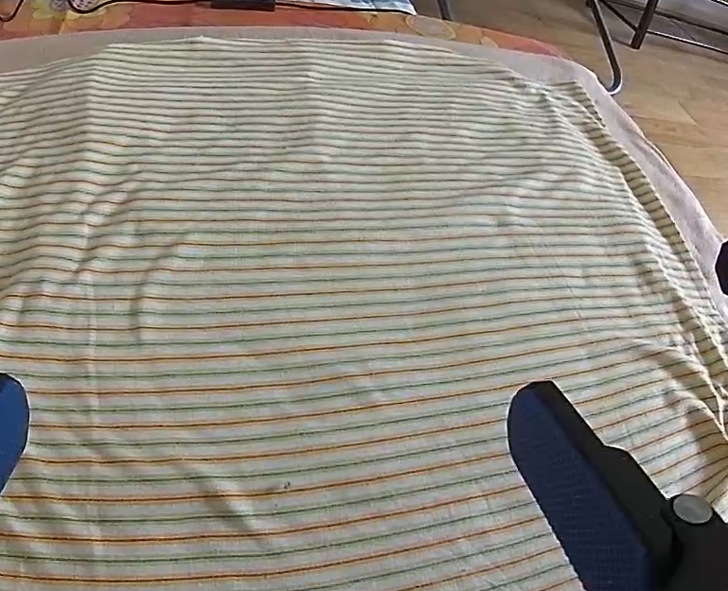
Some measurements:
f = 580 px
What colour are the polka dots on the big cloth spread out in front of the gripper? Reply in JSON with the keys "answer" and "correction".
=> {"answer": null, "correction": "The cloth has no polka dots; it has thin stripes, including orange and green ones, on a pale background."}
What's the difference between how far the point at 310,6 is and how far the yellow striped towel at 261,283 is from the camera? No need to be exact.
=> 270 mm.
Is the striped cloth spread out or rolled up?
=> The striped cloth is spread out, with some wrinkles in it.
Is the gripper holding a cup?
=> No, there is nothing between the gripper's fingers except the view of the cloth below.
